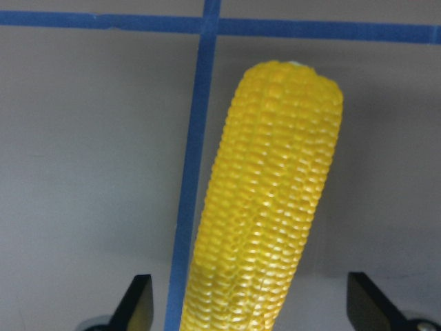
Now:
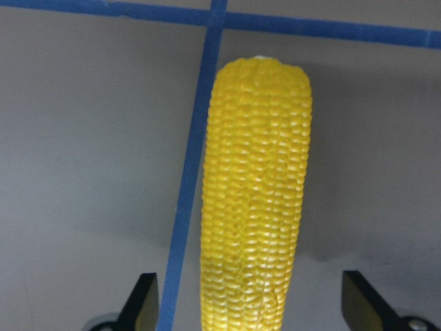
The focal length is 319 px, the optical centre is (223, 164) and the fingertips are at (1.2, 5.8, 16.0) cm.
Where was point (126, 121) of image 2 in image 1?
[119, 136]
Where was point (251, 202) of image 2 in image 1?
[257, 217]
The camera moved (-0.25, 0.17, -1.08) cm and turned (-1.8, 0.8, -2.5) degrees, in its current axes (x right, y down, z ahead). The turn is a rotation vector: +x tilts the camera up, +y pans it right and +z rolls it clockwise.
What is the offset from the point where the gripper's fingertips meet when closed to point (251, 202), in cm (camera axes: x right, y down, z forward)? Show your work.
Same point in image 1: (257, 217)
Lens distortion: small
Corrected for the turn = (257, 217) rotated by (1.8, -0.8, 2.5) degrees = (250, 208)
Parallax in y = 208 - 202 = 6 px, too small to triangulate
Estimated depth ≈ 14.6 cm
Right of the camera = (x - centre x) · depth / focal length = (251 - 223) · 14.6 / 319 = 1.3 cm
Down from the camera = (y - centre y) · depth / focal length = (202 - 164) · 14.6 / 319 = 1.7 cm
From the fingertips = (right, down, depth) - fingertips = (1.3, 1.7, 14.6) - (1.2, 5.8, 16.0) = (0.1, -4.1, -1.4) cm
Is that point where the fingertips would close? no
